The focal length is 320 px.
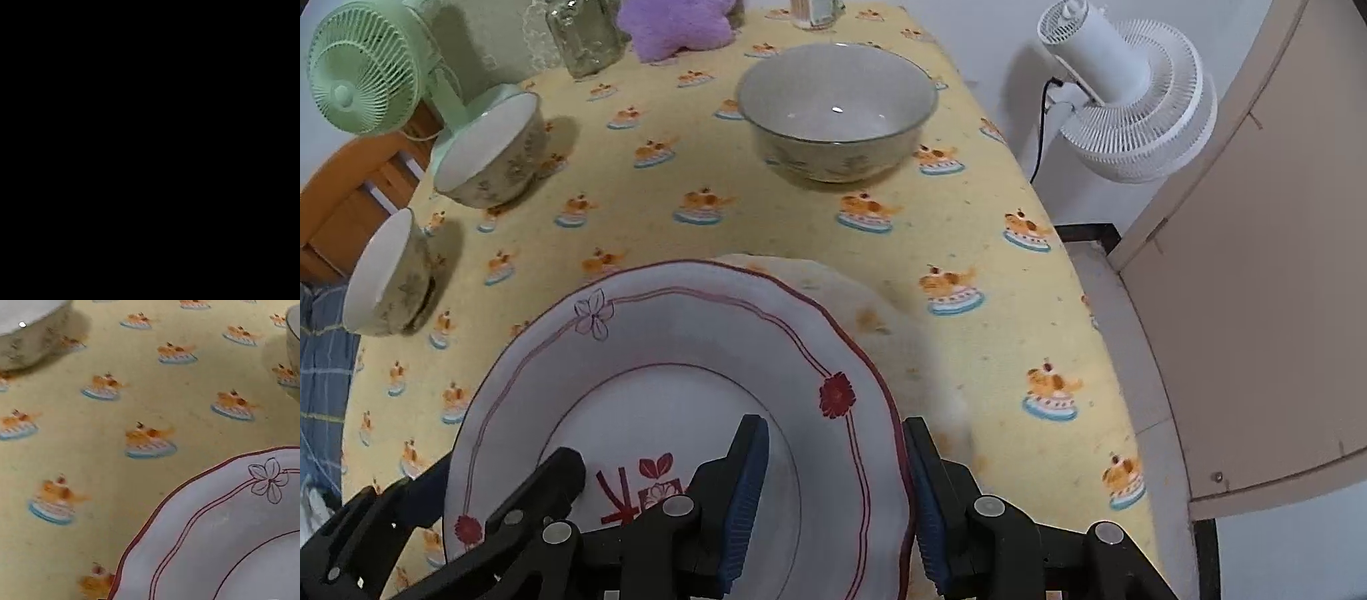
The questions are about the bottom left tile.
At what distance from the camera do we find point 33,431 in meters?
0.261

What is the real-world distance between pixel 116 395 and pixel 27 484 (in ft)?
0.350

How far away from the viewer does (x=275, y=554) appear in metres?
0.122

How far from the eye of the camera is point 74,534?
0.204 m

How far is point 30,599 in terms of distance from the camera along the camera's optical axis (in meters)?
0.178

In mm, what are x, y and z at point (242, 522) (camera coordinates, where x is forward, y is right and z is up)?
(124, 37, -29)

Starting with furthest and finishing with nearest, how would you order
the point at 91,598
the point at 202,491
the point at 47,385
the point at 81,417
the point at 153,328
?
the point at 153,328 → the point at 47,385 → the point at 81,417 → the point at 91,598 → the point at 202,491

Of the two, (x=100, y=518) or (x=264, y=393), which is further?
(x=264, y=393)

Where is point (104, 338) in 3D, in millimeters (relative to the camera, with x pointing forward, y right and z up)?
(337, -51, 123)

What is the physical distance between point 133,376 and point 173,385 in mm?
39

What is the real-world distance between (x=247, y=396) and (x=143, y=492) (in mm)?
132

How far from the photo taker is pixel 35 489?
226mm

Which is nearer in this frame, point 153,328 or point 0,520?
point 0,520

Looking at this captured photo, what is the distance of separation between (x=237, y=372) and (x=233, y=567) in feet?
0.736

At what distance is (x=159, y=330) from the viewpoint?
0.344 meters

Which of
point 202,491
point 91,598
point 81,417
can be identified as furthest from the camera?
point 81,417

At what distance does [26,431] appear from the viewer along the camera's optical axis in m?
0.261

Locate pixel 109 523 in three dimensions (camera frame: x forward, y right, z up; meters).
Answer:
(0.208, -0.027, -0.048)

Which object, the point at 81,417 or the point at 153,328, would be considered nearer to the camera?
the point at 81,417

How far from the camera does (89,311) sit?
379 millimetres

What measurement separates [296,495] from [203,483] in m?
0.043

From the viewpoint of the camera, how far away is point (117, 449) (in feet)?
0.802

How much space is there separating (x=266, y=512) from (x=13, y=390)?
0.262m
